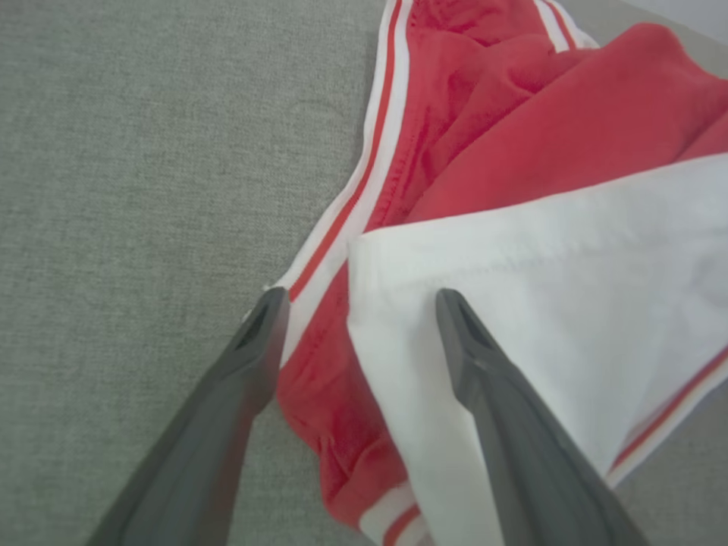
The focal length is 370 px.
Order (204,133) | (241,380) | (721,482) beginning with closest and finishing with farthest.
(241,380) < (204,133) < (721,482)

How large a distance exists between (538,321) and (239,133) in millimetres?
126

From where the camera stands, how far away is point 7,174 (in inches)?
4.40

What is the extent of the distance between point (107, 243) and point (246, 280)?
4.5 centimetres

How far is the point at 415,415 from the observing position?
10.2 centimetres

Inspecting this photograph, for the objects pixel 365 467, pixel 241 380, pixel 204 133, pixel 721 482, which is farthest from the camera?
pixel 721 482

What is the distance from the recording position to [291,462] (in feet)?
0.362

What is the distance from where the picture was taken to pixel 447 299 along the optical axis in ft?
0.328

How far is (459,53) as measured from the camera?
168 millimetres

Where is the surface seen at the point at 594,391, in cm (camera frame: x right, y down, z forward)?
(7.1, 3.7, 11.3)

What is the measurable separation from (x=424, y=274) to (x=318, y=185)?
0.184 feet

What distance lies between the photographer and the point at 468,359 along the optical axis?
3.23 inches

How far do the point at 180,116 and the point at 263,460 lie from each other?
0.411 ft

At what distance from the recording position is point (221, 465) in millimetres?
62

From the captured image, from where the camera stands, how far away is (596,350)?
11.6 centimetres

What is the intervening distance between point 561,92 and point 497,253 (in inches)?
2.82

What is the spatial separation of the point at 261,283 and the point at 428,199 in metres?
0.065

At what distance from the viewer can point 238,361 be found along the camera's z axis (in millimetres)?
80

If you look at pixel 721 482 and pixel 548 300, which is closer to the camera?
pixel 548 300

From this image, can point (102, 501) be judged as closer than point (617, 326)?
Yes

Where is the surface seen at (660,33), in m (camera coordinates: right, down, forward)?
(0.118, -0.095, 0.147)

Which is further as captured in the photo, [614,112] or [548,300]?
[614,112]

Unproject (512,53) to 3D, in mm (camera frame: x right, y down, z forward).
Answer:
(60, -89, 152)
